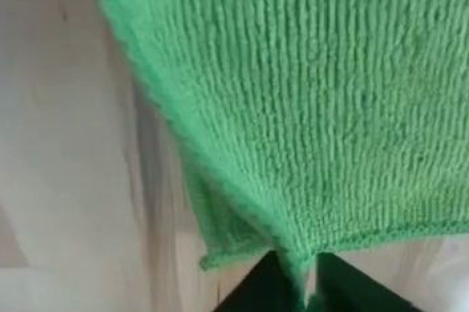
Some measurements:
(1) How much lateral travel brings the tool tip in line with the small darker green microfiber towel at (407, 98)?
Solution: Right: 0.020 meters
